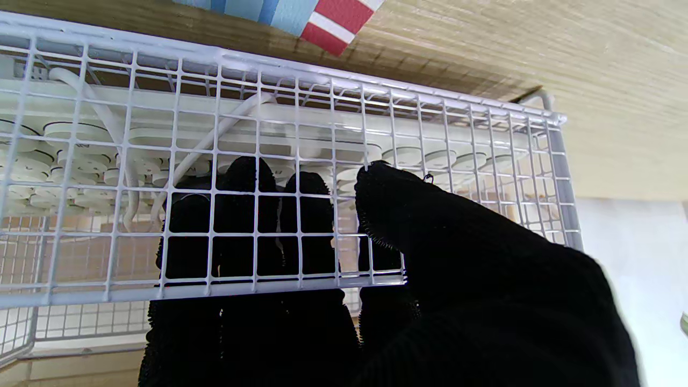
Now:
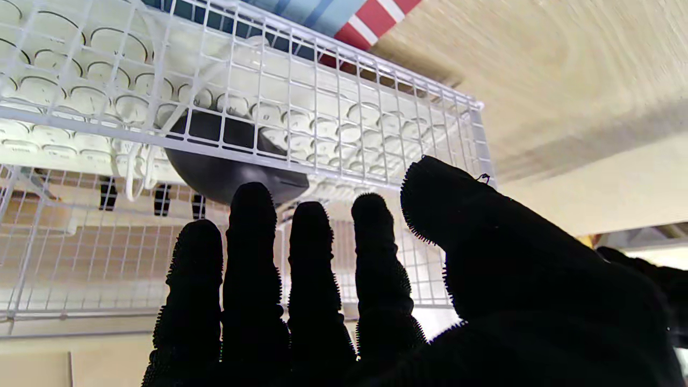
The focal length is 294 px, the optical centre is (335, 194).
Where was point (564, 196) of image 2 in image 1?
out of view
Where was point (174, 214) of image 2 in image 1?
hidden
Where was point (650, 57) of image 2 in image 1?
out of view
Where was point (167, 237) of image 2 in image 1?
hidden
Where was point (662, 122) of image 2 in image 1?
out of view
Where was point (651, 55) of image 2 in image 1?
out of view
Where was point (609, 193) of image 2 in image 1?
out of view
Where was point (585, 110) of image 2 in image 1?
out of view
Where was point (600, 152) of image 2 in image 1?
out of view
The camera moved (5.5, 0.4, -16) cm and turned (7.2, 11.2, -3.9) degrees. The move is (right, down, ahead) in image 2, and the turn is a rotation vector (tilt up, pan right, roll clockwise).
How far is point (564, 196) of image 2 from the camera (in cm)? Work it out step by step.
Same point in image 1: out of view, so can't triangulate
Estimated depth ≈ 49.3 cm
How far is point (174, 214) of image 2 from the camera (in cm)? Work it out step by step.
Same point in image 1: hidden, so can't triangulate
Estimated depth ≈ 47.8 cm
